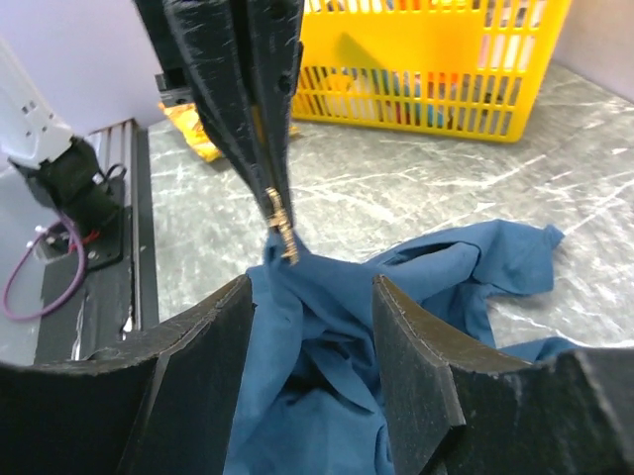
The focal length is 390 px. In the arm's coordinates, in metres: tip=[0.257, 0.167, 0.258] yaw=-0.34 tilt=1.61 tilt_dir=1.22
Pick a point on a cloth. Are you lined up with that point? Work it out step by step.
Cloth: at (309, 418)
Where the gripper would land if lowered vertically: (359, 417)
Error right in the image ≈ -0.039 m
Error up in the image ≈ 0.006 m
Image right, in the arm's axes = (cos(yaw), sin(yaw)) = (cos(-0.34), sin(-0.34)) = (0.943, -0.333)
Image up, in the arm's axes = (-sin(yaw), cos(yaw)) = (0.333, 0.943)
Move = error right * image right + error up * image up = -0.039 * (0.943, -0.333) + 0.006 * (0.333, 0.943) = (-0.035, 0.019) m
Target = tip + move = (0.257, 0.167) + (-0.035, 0.019) = (0.222, 0.186) m
Distance to move = sqrt((-0.035)^2 + 0.019^2) = 0.040 m
Lined up (within 0.02 m)? 0.040 >= 0.02, so no
